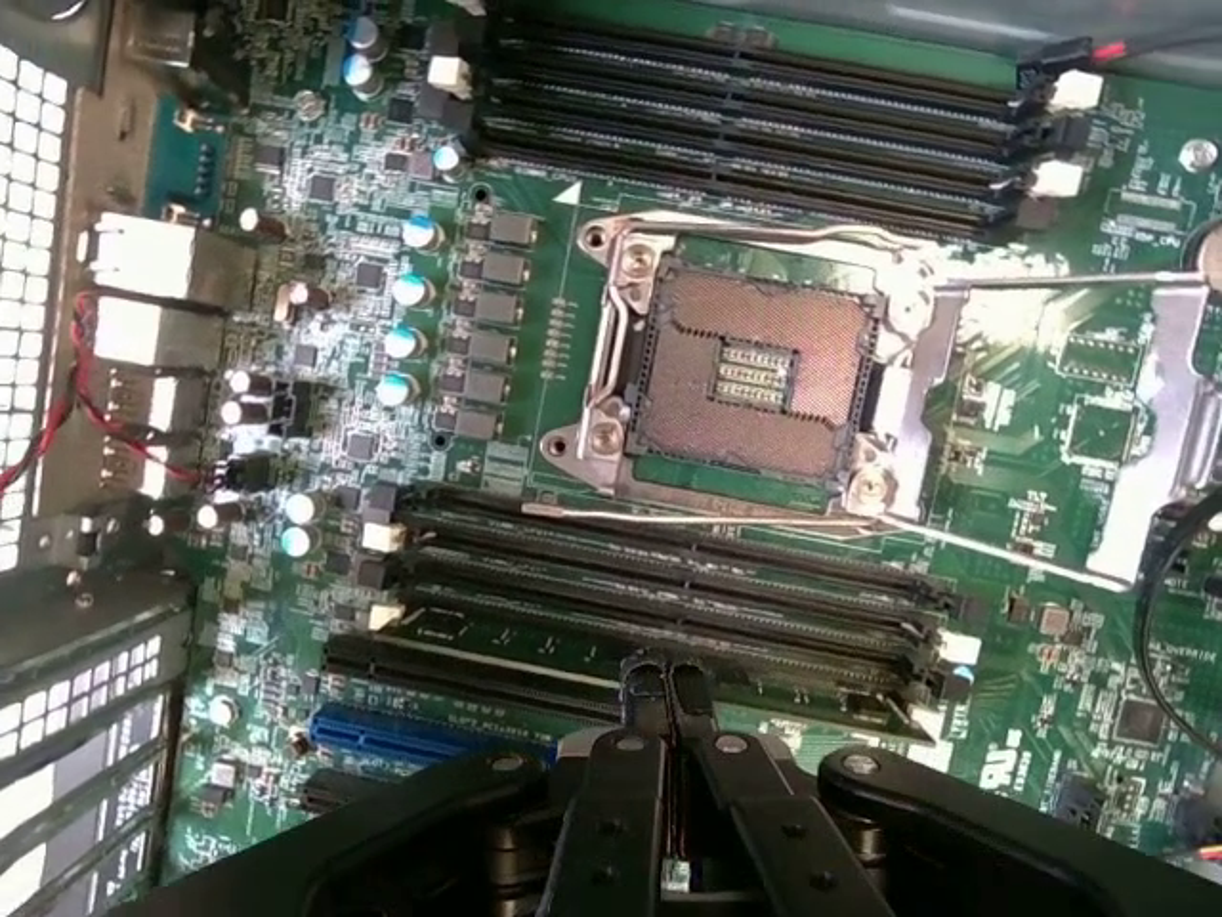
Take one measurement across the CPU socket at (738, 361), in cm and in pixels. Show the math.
True size ≈ 8.3 cm
Endpoints: (599, 336), (924, 395)
Size in the image = sqrt((924 - 599)^2 + (395 - 336)^2) = 330 px
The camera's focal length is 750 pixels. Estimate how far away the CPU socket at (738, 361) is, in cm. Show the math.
Distance from the camera = focal length * true size / size in the image = 750 * 8.3 / 330 = 18.9 cm
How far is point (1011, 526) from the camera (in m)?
0.197
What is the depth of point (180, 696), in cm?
21.7
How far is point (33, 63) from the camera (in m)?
0.155
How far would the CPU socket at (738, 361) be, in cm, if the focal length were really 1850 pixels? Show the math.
Distance from the camera = focal length * true size / size in the image = 1850 * 8.3 / 330 = 46.5 cm
